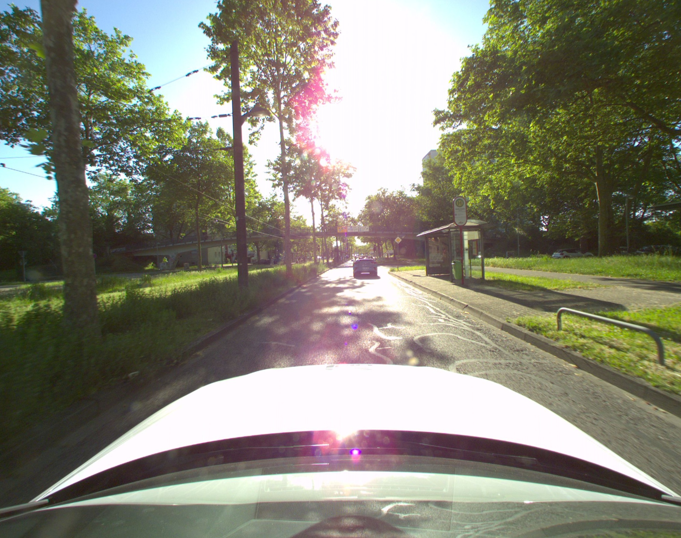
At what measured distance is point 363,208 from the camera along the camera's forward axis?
2621 inches

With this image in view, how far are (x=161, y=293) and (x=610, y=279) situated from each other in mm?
15327

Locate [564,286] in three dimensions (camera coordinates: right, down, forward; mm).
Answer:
(7131, 542, 9080)

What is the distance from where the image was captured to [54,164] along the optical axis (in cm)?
389

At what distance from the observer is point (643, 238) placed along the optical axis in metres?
47.3

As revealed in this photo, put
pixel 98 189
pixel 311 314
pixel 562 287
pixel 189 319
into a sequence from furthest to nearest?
pixel 98 189, pixel 562 287, pixel 311 314, pixel 189 319

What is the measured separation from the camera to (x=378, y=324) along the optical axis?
6.38 m

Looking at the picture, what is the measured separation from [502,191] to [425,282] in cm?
1478

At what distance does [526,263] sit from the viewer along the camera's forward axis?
17426mm

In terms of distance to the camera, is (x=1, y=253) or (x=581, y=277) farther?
(x=1, y=253)

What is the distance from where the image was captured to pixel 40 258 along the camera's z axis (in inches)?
1520

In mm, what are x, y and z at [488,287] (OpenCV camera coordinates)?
(5326, 631, 10266)

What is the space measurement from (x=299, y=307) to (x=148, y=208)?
57393 millimetres

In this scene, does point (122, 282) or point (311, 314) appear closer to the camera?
point (311, 314)

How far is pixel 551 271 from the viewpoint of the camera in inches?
576

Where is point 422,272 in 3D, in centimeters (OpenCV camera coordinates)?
(555, 21, 1926)

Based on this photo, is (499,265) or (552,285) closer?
(552,285)

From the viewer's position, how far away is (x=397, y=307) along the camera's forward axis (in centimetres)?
822

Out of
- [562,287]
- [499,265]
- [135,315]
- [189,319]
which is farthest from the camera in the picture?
[499,265]

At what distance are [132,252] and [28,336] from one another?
193 ft

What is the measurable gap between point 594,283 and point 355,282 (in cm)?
1027

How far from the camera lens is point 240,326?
252 inches

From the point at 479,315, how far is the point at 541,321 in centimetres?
165
